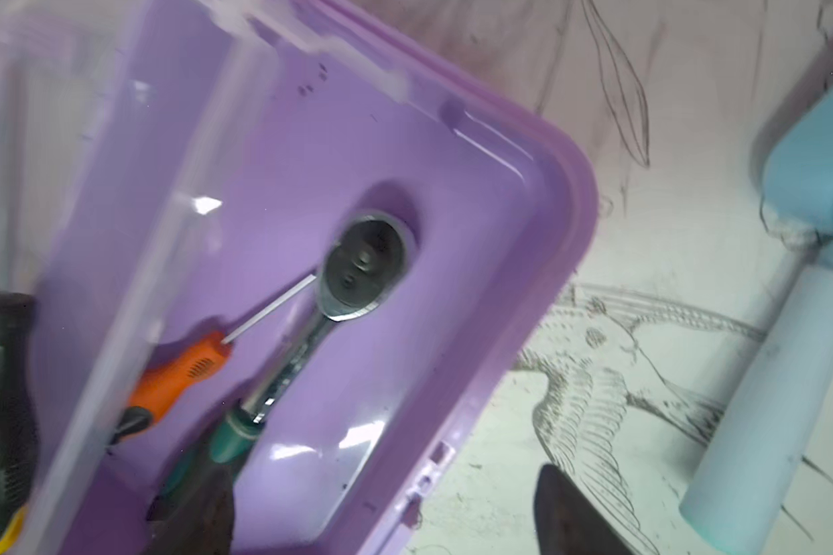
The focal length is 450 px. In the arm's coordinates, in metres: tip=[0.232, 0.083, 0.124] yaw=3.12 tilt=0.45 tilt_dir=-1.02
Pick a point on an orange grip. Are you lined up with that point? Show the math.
Orange grip: at (167, 381)
Where the gripper would land: (450, 333)
Offset right in the picture: about -0.143 m
Offset up in the picture: about -0.032 m
Picture right, in the arm's axes = (cos(yaw), sin(yaw)) = (cos(3.12), sin(3.12)) = (-1.000, 0.022)
Picture up, in the arm's axes = (-sin(yaw), cos(yaw)) = (-0.022, -1.000)
Move = offset right * picture right + offset up * picture up = -0.143 * (-1.000, 0.022) + (-0.032) * (-0.022, -1.000) = (0.144, 0.029) m
Target = tip + move = (0.232, 0.083) + (0.144, 0.029) = (0.376, 0.112) m
Length of the move = sqrt(0.144^2 + 0.029^2) = 0.147 m
Lined up (within 0.02 m)? 0.147 >= 0.02, so no
